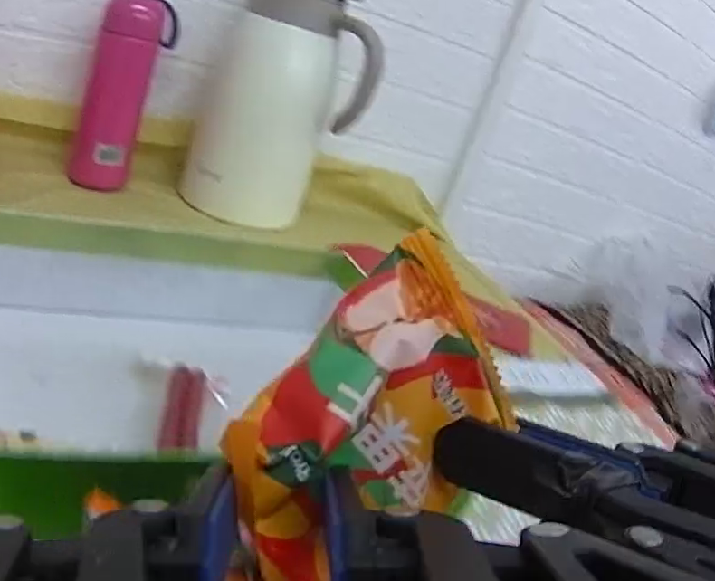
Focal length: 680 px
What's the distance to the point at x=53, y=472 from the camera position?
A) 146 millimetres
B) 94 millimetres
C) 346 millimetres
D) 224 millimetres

D

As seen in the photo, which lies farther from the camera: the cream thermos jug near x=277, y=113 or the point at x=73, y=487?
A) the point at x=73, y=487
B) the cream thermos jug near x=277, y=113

B

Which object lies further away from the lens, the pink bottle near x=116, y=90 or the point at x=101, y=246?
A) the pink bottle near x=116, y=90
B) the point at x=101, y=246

A

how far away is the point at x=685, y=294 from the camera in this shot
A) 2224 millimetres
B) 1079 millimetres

B

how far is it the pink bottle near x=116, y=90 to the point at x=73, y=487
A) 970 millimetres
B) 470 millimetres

B

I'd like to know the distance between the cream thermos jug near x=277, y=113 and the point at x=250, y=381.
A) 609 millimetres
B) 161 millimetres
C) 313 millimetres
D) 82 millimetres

C

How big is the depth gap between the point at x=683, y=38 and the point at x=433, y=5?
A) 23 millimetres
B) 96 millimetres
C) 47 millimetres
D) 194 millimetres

D

